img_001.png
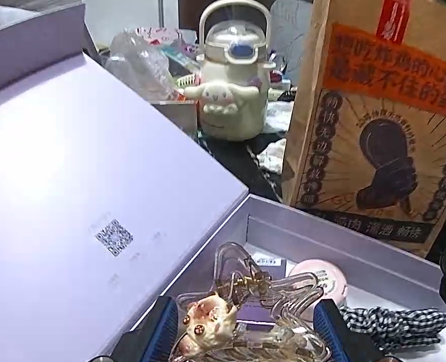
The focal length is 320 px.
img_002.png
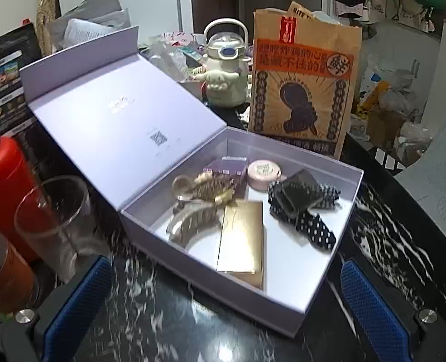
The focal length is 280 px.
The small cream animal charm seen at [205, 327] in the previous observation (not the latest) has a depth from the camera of 8.9cm.
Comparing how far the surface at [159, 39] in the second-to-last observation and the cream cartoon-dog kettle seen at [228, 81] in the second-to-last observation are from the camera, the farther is the surface at [159, 39] in the second-to-last observation.
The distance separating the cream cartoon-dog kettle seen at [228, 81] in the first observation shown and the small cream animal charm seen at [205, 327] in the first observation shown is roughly 33.2cm.
